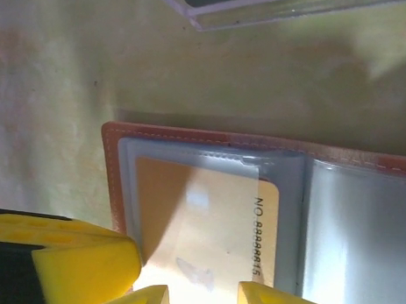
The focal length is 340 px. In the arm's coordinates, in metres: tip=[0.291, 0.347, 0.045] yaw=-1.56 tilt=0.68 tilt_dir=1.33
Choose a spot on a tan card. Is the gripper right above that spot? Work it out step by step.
Tan card: at (195, 218)
Going straight down, the gripper lands at: (236, 271)
Gap right in the image ≈ -0.016 m
Gap up in the image ≈ 0.014 m
Image right, in the arm's axes = (cos(yaw), sin(yaw)) = (cos(-1.56), sin(-1.56)) = (0.011, -1.000)
Image up, in the arm's axes = (-sin(yaw), cos(yaw)) = (1.000, 0.011)
Move = gap right × image right + gap up × image up = -0.016 × (0.011, -1.000) + 0.014 × (1.000, 0.011) = (0.014, 0.016) m
Goal = tip + move = (0.291, 0.347) + (0.014, 0.016) = (0.305, 0.363) m
Distance to move = √(0.014² + 0.016²) = 0.021 m
Lined up (within 0.02 m)? 0.021 ≥ 0.02, so no
